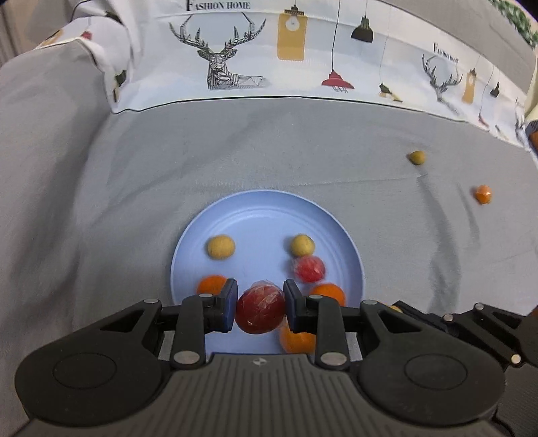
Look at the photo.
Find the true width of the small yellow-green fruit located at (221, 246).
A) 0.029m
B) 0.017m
A) 0.029m
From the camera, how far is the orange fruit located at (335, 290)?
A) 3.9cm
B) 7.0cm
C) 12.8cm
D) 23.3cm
D) 23.3cm
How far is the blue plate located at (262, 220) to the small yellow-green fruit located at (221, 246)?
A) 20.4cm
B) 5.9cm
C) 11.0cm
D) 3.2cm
B) 5.9cm
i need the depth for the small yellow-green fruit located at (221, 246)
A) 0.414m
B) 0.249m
B) 0.249m
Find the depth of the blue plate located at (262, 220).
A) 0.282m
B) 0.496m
A) 0.282m
